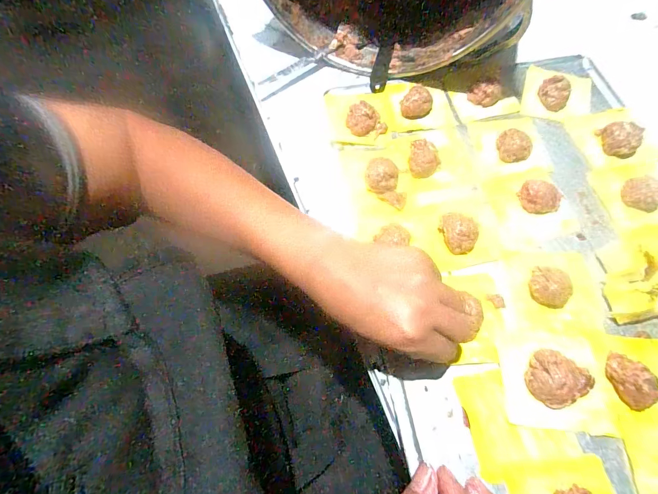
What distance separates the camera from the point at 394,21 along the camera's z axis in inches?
16.92

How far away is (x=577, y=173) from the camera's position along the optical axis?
36.6 centimetres

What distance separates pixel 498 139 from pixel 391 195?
0.143 meters

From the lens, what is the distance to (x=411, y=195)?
353 mm

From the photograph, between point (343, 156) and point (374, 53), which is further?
point (374, 53)

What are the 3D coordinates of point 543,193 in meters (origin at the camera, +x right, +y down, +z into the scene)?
(0.206, -0.051, 0.330)

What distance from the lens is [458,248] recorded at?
0.320m

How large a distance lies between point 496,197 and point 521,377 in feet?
0.562

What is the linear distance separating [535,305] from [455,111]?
23.6cm

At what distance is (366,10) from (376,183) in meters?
0.243

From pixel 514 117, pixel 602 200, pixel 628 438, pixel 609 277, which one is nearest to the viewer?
pixel 628 438

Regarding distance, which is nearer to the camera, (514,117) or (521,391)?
(521,391)

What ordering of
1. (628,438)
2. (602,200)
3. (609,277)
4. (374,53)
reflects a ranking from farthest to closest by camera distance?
(374,53) > (602,200) > (609,277) > (628,438)

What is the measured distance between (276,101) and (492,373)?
0.372 metres

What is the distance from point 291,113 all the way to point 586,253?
34.0cm

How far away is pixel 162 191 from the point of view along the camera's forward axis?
0.280 meters

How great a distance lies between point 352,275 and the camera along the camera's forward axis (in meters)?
0.245

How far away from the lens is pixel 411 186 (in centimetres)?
35.8

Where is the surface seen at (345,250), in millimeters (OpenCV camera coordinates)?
(12, 3, 255)

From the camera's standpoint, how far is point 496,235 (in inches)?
13.07

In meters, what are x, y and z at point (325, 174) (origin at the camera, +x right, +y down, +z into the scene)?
(-0.004, -0.077, 0.369)

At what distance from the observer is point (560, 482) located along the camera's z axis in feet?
0.813
